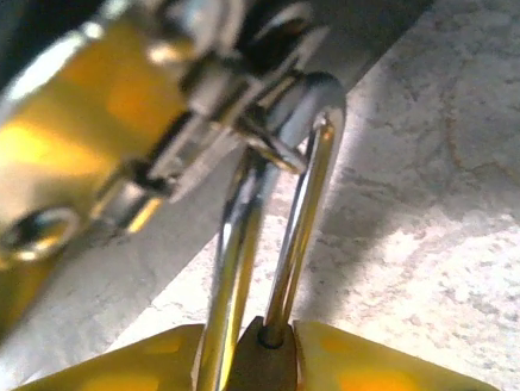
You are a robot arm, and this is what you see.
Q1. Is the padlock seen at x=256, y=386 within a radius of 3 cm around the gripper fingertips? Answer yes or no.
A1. Yes

